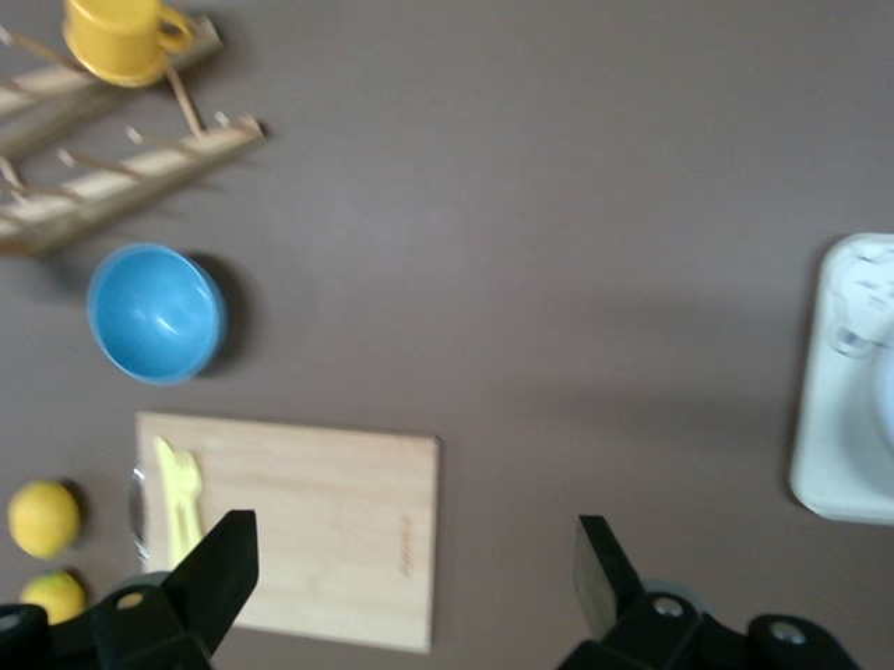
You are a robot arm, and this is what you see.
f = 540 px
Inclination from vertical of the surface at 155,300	66 degrees
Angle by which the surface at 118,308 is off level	49 degrees
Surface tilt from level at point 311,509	1 degree
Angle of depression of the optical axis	80 degrees
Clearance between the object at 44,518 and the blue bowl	176 mm
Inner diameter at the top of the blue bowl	122 mm
